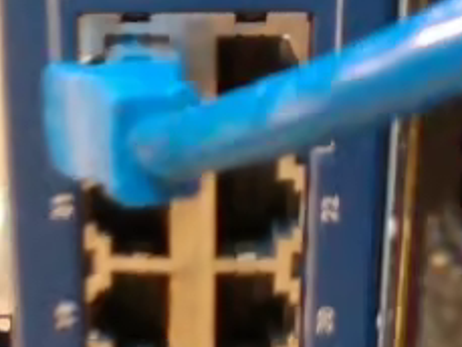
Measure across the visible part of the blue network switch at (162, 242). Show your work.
True size ~ 4.3 cm
Edges: (17, 242), (380, 242)
Size in the image = 380 - 17 = 363 px
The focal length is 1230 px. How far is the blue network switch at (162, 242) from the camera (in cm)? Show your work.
Distance from the camera = focal length * true size / size in the image = 1230 * 4.3 / 363 = 14.6 cm
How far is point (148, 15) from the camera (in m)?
0.14
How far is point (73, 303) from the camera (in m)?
0.15
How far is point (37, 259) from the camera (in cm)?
14.7
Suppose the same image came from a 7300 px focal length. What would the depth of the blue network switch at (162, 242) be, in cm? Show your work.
Distance from the camera = focal length * true size / size in the image = 7300 * 4.3 / 363 = 86.5 cm
